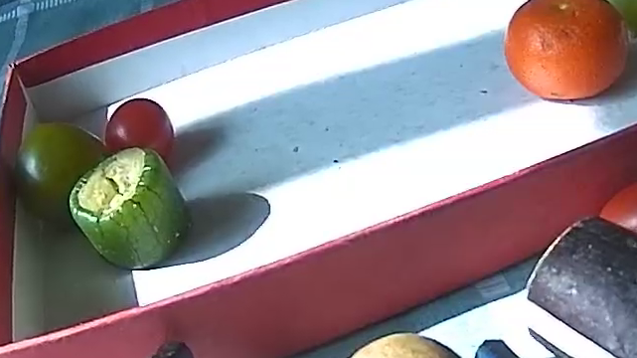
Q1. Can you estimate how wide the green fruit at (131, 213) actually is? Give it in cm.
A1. about 3.1 cm

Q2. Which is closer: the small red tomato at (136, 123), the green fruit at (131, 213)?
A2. the green fruit

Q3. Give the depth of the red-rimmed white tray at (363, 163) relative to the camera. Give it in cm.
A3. about 24.6 cm

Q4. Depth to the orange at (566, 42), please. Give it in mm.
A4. about 240 mm

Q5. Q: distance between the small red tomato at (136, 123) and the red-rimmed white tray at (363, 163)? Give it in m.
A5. about 0.082 m

